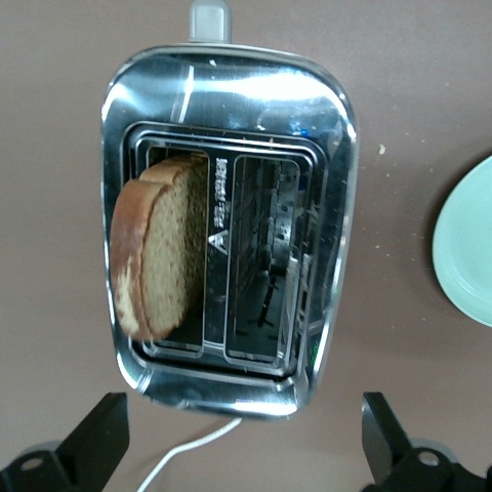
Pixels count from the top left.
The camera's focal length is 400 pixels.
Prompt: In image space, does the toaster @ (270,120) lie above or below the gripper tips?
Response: The toaster @ (270,120) appears above the gripper tips in the frame.

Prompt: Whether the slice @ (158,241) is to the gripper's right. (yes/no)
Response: no

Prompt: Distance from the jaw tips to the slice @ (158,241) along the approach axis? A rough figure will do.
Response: Something like 2 in.

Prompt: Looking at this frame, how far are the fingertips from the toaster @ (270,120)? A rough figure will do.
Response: I'd put it at 6 in.

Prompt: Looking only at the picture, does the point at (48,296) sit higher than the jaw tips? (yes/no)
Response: Yes.

